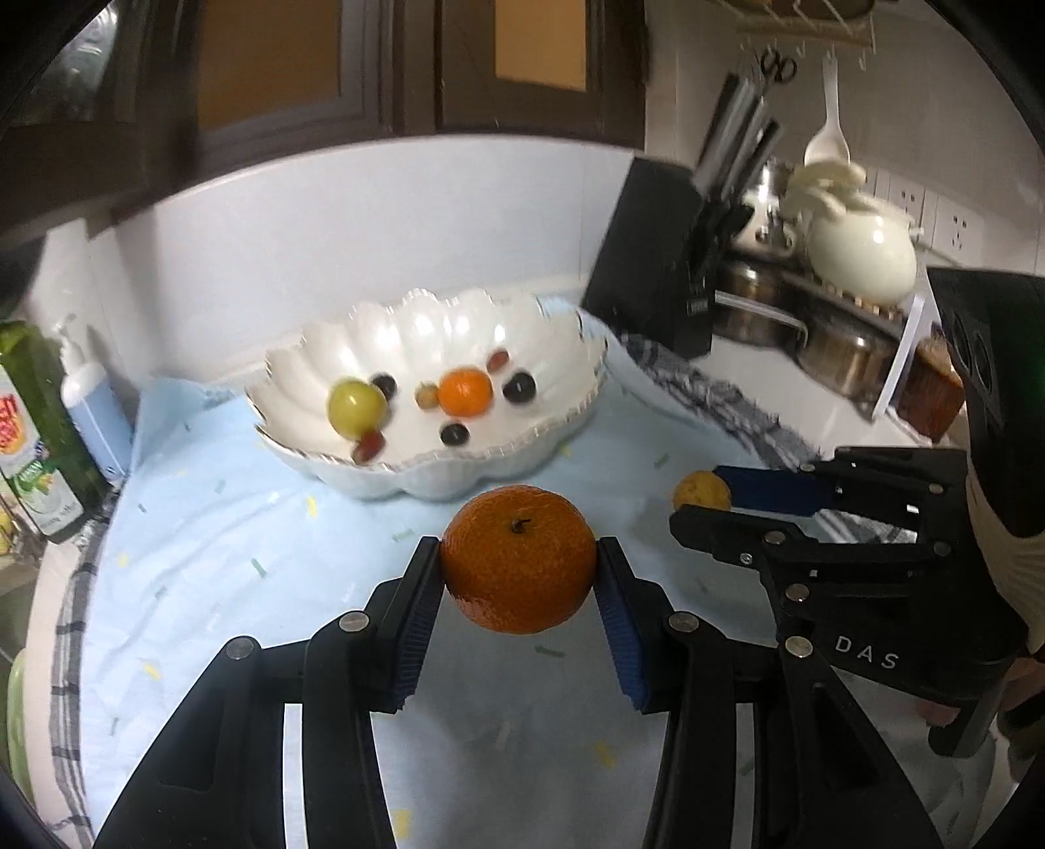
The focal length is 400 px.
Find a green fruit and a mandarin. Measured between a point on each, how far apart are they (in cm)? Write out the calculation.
Green fruit: at (357, 408), depth ≈ 28.0 cm
Mandarin: at (516, 552), depth ≈ 9.8 cm
Gap across the image ≈ 13.0 cm
Depth gap = 28.0 − 9.8 = 18.2 cm
Distance = √(gap across the image² + depth gap²) = √(13.0² + 18.2²) = 22.4 cm
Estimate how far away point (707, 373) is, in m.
0.417
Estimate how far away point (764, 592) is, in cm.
19.6
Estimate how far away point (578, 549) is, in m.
0.104
